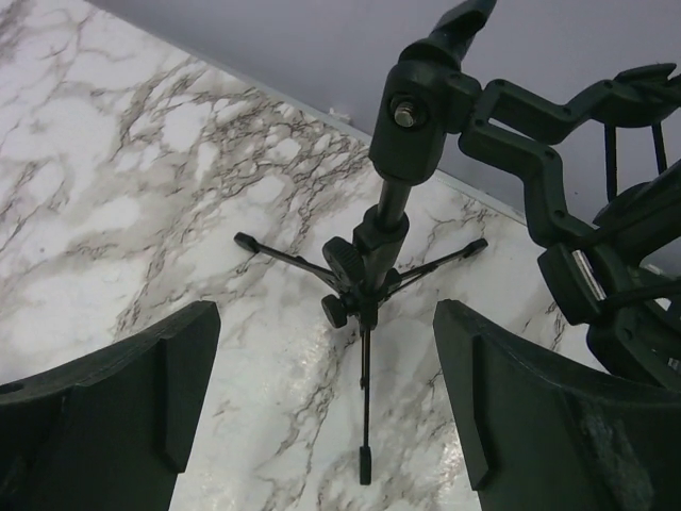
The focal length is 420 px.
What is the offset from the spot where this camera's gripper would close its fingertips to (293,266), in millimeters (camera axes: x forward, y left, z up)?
(182, 34, 13)

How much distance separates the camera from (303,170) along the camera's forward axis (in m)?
0.364

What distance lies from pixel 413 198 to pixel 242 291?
162 mm

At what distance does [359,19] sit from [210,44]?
180 mm

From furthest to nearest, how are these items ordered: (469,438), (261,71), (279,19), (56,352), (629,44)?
(261,71), (279,19), (56,352), (629,44), (469,438)

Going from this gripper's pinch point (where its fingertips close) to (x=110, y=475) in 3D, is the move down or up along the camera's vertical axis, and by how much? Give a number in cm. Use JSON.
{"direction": "down", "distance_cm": 2.3}

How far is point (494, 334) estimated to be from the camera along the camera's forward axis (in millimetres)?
105

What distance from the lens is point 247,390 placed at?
11.68 inches

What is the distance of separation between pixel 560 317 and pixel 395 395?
144 millimetres

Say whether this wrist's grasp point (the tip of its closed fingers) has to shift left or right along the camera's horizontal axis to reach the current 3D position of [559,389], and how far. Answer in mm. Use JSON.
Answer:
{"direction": "right", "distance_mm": 43}

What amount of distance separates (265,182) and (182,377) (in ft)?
0.860

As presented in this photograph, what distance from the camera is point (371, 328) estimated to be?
10.53 inches

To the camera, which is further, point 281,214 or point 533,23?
point 281,214

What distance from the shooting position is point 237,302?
0.319 m

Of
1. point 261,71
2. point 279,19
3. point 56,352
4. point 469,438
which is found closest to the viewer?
point 469,438

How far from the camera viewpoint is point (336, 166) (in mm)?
367

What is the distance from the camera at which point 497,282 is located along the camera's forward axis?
333mm

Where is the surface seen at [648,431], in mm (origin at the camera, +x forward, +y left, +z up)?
(48, -36, -20)

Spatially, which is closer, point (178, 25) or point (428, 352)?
point (428, 352)

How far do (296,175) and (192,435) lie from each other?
0.879 ft

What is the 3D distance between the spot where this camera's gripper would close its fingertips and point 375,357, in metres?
0.171

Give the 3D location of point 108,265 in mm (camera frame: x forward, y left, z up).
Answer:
(327, 185, -6)

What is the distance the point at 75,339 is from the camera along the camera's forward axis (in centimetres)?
30.5

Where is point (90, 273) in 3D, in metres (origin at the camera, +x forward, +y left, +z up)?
(0.324, 0.197, -0.012)

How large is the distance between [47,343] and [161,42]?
30.2cm

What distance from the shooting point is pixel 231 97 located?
39.1 cm
